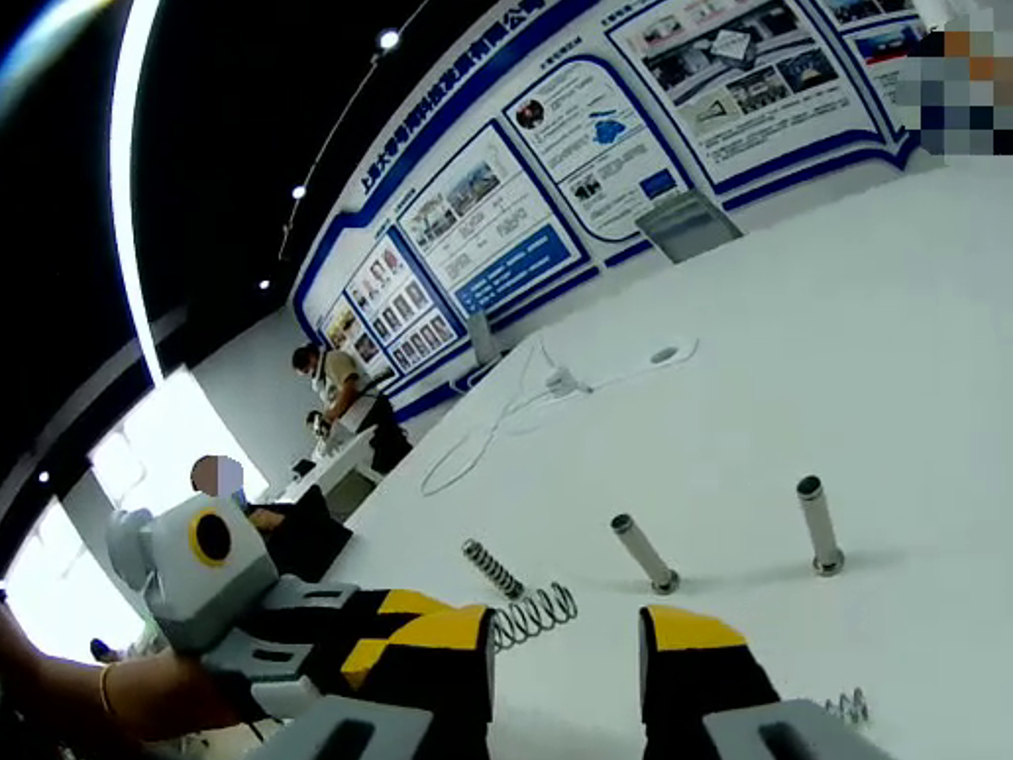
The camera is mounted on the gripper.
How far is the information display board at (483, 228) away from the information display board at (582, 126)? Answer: roughly 0.973 m
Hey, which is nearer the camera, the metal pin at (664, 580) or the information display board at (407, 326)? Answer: That would be the metal pin.
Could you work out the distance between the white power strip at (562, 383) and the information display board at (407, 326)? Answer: Estimated: 3.216 m.
